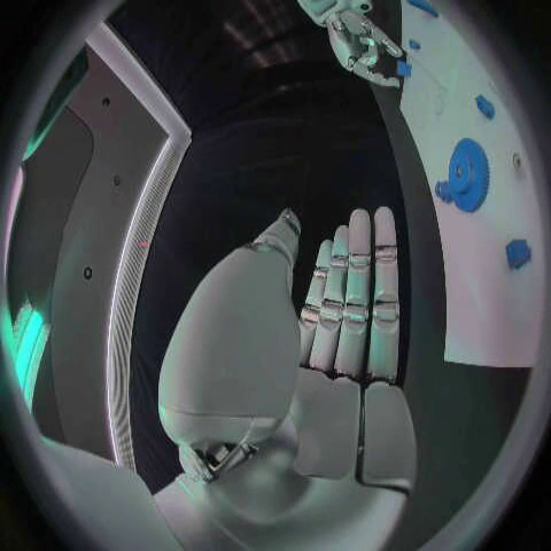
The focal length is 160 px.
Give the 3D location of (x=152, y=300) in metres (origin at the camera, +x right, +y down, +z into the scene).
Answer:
(-0.766, 0.120, 0.751)

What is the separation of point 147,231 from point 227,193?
2.416ft

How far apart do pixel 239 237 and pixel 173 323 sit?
476 mm

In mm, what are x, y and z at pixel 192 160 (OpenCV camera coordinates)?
(-702, -754, 1015)

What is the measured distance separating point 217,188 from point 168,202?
54.3cm

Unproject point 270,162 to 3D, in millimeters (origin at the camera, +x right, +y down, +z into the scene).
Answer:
(-39, -439, 676)

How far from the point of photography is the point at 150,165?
881mm

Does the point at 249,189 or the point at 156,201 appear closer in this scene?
the point at 249,189

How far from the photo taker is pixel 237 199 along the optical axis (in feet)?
2.282

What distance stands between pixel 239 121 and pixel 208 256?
909 mm

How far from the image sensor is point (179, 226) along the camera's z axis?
81.1 cm

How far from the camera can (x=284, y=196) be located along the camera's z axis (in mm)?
589

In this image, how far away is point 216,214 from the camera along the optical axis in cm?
71.9

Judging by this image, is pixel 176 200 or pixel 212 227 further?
pixel 176 200

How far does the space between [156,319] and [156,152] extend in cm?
111.3

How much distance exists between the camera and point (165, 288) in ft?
2.376

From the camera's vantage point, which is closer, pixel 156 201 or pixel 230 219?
pixel 230 219

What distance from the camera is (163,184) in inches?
38.58

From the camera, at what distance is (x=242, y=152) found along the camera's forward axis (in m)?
0.792

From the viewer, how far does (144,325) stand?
2.426 feet

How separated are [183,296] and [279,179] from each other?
0.622 metres
